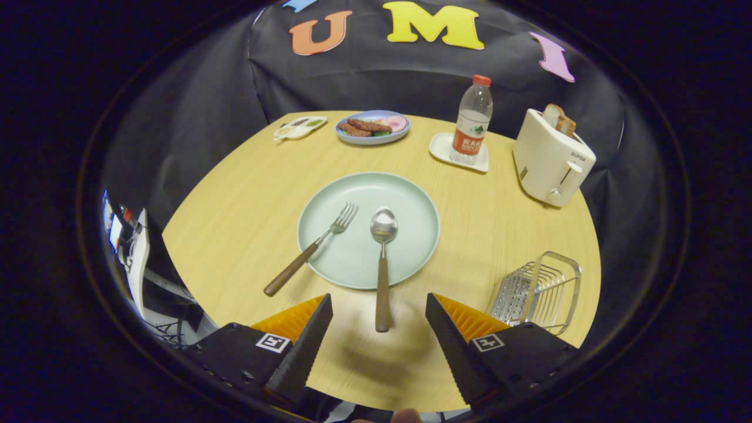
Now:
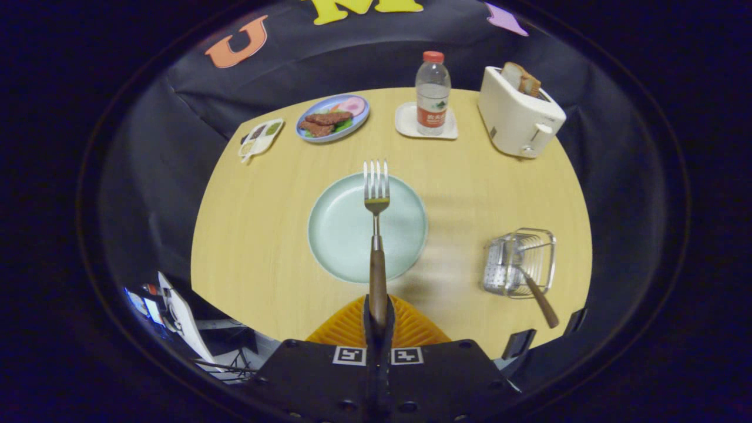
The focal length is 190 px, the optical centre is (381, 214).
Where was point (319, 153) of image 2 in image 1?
[347, 152]
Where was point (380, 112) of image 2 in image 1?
[418, 134]
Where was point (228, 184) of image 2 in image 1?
[250, 156]
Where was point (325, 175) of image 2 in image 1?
[344, 172]
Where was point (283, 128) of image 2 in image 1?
[324, 125]
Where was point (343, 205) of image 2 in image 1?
[350, 201]
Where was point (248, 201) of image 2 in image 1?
[259, 174]
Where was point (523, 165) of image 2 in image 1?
[547, 214]
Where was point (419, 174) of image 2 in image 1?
[440, 193]
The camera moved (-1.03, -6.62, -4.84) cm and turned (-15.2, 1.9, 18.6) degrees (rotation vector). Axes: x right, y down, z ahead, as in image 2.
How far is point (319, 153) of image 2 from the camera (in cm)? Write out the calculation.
Match in image 1: (347, 152)
Lens distortion: too large to triangulate
Depth by eye ~ 40.9 cm
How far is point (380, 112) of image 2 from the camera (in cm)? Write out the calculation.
Match in image 1: (418, 134)
Lens distortion: too large to triangulate
Depth by eye ~ 43.1 cm
